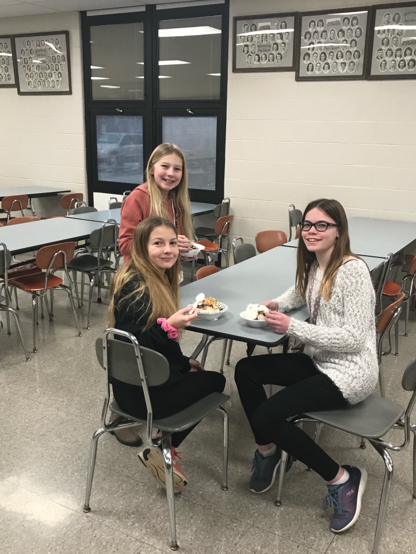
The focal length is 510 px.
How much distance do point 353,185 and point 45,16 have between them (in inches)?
173

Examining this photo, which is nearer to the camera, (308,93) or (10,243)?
(10,243)

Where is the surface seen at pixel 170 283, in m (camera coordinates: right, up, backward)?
(-0.15, -0.03, -2.03)

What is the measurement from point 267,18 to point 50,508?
4805mm

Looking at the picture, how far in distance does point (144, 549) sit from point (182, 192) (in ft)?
5.22

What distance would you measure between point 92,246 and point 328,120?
2627mm

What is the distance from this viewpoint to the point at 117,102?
246 inches

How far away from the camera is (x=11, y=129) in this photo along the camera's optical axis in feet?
23.5

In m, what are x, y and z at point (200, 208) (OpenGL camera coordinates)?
(-0.08, 0.72, -5.44)

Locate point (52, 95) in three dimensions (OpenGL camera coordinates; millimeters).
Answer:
(-2006, 2341, -6676)

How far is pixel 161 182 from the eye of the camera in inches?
95.7

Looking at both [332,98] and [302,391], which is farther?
[332,98]

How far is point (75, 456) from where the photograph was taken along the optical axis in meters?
2.32

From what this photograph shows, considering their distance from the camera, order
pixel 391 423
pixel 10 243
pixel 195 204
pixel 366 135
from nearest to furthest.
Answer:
pixel 391 423 → pixel 10 243 → pixel 366 135 → pixel 195 204

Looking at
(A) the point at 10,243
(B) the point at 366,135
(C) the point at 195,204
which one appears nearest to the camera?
(A) the point at 10,243

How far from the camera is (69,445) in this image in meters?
2.41

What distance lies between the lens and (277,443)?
191 centimetres

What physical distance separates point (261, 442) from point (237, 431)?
50 cm

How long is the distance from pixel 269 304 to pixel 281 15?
12.8ft

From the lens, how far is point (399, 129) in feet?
15.4

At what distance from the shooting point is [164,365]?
1629 mm

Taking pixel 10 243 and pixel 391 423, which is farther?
pixel 10 243

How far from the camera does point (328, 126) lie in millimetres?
5026
